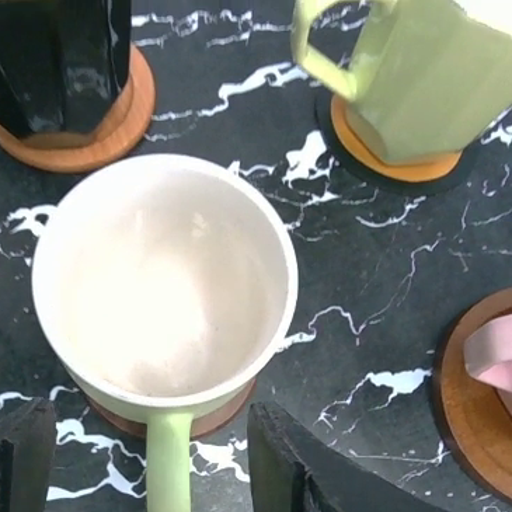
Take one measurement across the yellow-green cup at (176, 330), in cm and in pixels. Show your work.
Actual span ≈ 7.5 cm
Edge pixels: (79, 385), (295, 265)
Span in pixels = √((295 - 79)² + (385 - 265)²) = 247 px
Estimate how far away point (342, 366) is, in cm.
29.4
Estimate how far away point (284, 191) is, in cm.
31.6
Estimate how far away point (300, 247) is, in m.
0.309
